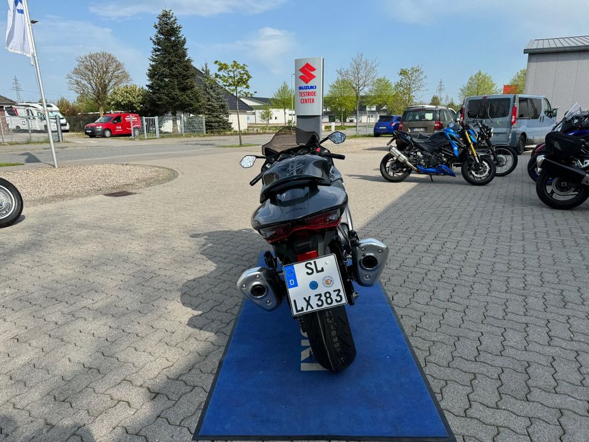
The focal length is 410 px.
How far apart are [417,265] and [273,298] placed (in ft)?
8.03

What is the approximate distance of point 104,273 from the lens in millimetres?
4402

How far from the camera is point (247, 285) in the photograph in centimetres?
247

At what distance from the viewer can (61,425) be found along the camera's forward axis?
2.23 m

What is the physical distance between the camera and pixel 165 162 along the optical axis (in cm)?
1499

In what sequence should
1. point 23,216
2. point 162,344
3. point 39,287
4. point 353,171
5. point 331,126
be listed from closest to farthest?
1. point 162,344
2. point 39,287
3. point 23,216
4. point 353,171
5. point 331,126

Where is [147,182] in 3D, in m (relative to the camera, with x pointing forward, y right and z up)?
(10.62, -3.82, 1.00)

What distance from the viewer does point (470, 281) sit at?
4.00 meters

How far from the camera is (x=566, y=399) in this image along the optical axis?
233 cm

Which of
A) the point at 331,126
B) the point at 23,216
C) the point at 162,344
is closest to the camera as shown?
the point at 162,344

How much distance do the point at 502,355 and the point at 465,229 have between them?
11.0 ft

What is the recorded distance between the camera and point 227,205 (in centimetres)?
786

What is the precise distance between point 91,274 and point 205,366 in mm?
2292

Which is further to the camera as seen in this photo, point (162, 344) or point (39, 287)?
point (39, 287)

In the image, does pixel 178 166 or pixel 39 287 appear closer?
pixel 39 287

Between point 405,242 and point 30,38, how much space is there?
445 inches

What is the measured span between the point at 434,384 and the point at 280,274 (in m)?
1.17

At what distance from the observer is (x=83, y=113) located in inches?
2047

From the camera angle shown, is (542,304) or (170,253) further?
(170,253)

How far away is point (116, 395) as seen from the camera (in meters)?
2.46

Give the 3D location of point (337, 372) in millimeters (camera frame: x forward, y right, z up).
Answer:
(2621, 277, -973)

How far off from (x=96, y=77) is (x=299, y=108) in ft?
153

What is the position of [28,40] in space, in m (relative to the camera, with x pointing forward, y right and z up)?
(10.82, -7.04, 4.76)
